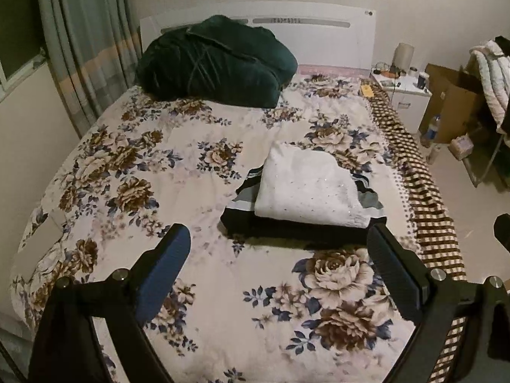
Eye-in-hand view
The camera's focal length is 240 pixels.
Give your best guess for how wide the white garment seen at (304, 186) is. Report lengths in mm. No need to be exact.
239 millimetres.
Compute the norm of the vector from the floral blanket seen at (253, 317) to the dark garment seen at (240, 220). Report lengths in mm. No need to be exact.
242 millimetres.
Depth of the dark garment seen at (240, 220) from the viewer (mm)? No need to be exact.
568 millimetres.
